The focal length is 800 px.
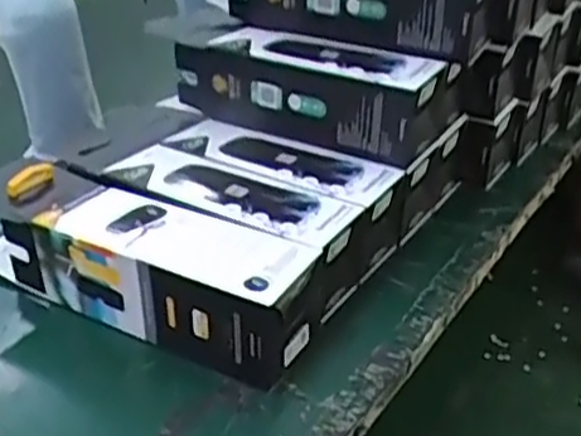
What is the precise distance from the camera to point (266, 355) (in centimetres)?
53.8

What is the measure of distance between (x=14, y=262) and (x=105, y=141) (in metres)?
0.196

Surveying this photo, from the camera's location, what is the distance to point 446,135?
769 millimetres

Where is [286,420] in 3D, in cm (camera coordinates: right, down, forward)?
(-0.2, 13.2, 52.3)

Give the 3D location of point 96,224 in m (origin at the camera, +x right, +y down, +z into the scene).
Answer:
(-0.141, 0.005, 0.586)

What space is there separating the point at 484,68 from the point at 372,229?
0.239 meters

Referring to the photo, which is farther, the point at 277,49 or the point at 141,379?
the point at 277,49

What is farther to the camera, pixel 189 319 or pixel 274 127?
pixel 274 127

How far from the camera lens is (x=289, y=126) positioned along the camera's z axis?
2.413 feet

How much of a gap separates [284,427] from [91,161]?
38.9 cm

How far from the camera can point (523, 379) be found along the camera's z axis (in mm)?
1780

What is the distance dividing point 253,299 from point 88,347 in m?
0.171

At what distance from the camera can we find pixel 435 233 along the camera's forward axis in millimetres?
735

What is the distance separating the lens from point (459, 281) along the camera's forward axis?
676 millimetres

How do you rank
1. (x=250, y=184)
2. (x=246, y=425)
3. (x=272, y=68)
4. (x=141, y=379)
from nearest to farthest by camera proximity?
(x=246, y=425) → (x=141, y=379) → (x=250, y=184) → (x=272, y=68)

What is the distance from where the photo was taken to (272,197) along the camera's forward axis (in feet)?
2.095

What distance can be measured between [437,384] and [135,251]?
120.7 centimetres

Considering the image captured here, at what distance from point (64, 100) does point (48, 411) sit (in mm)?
440

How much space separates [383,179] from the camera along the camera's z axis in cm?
67.2

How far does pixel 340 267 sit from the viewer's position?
2.059 feet

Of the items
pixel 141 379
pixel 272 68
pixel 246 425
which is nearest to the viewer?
pixel 246 425

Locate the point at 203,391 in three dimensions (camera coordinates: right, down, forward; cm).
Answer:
(-5.9, 11.7, 54.3)

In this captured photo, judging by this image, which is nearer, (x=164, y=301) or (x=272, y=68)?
(x=164, y=301)
